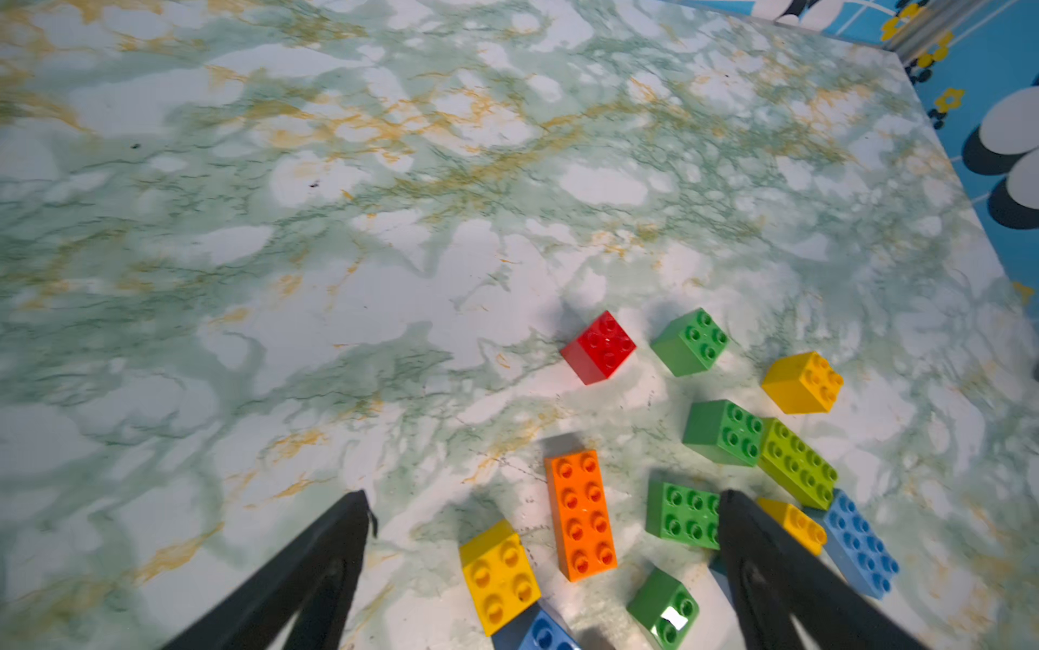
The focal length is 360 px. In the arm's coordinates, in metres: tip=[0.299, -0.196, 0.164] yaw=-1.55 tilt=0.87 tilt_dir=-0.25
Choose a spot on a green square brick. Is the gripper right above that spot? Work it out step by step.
Green square brick: pixel (723, 429)
Going straight down, the gripper lands at: (463, 475)
Gap right in the picture ≈ 0.167 m
Gap up in the picture ≈ 0.027 m
Picture right, in the arm's axes = (cos(yaw), sin(yaw)) = (cos(-1.55), sin(-1.55)) = (0.021, -1.000)
Picture up, in the arm's axes = (-sin(yaw), cos(yaw)) = (1.000, 0.021)
Move = gap right × picture right + gap up × picture up = 0.167 × (0.021, -1.000) + 0.027 × (1.000, 0.021) = (0.031, -0.166) m
New position = tip + move = (0.299, -0.196) + (0.031, -0.166) = (0.330, -0.362) m
Distance to move = √(0.031² + (-0.166)²) = 0.169 m
Lined up (within 0.02 m)? 0.169 ≥ 0.02, so no
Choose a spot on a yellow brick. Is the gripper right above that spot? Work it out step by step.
Yellow brick: pixel (495, 565)
Going straight down, the gripper lands at: (463, 475)
Gap right in the picture ≈ 0.014 m
Gap up in the picture ≈ -0.037 m
Picture right, in the arm's axes = (cos(yaw), sin(yaw)) = (cos(-1.55), sin(-1.55)) = (0.021, -1.000)
Picture up, in the arm's axes = (-sin(yaw), cos(yaw)) = (1.000, 0.021)
Move = gap right × picture right + gap up × picture up = 0.014 × (0.021, -1.000) + (-0.037) × (1.000, 0.021) = (-0.037, -0.015) m
New position = tip + move = (0.299, -0.196) + (-0.037, -0.015) = (0.262, -0.211) m
Distance to move = √((-0.037)² + (-0.015)²) = 0.040 m
Lined up (within 0.02 m)? 0.040 ≥ 0.02, so no
